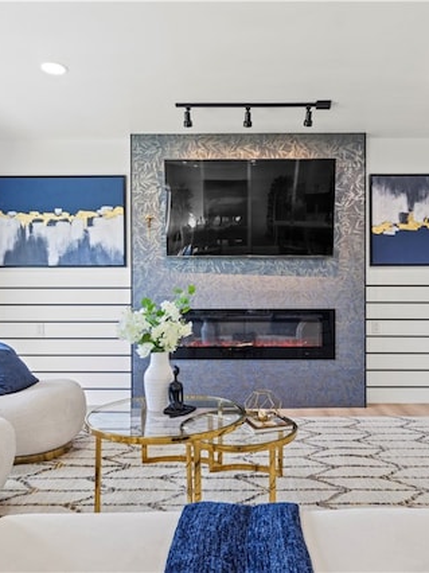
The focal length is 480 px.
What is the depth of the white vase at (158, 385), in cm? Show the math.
Edges: (158, 352), (158, 412)
Real size: about 32.6 cm
Apparent size = 412 - 352 = 60 px
Depth = focal length * real size / apparent size = 480 * 32.6 / 60 = 260.8 cm
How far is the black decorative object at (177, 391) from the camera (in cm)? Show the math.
Edges: (173, 366), (192, 412)
Real size: about 26.2 cm
Apparent size = sqrt((192 - 173)^2 + (412 - 366)^2) = 50 px
Depth = focal length * real size / apparent size = 480 * 26.2 / 50 = 251.5 cm
